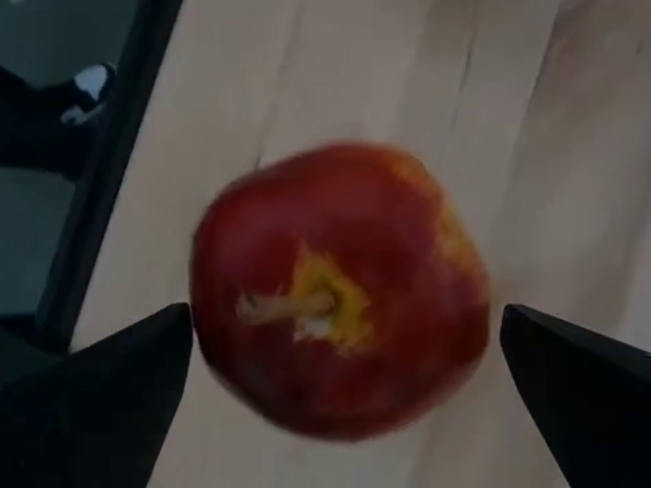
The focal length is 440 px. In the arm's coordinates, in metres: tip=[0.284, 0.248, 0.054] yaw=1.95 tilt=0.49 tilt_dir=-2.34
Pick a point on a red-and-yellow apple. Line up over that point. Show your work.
Red-and-yellow apple: at (337, 288)
Going straight down, the gripper lands at: (352, 322)
Error right in the image ≈ 0.000 m
Error up in the image ≈ 0.009 m
Image right, in the arm's axes = (cos(yaw), sin(yaw)) = (cos(1.95), sin(1.95)) = (-0.370, 0.929)
Image up, in the arm's axes = (-sin(yaw), cos(yaw)) = (-0.929, -0.370)
Move = error right × image right + error up × image up = 0.000 × (-0.370, 0.929) + 0.009 × (-0.929, -0.370) = (-0.008, -0.003) m
Goal = tip + move = (0.284, 0.248) + (-0.008, -0.003) = (0.276, 0.245) m
Length of the move = √((-0.008)² + (-0.003)²) = 0.009 m
Lined up before moving (within 0.02 m)? 0.009 < 0.02, so yes
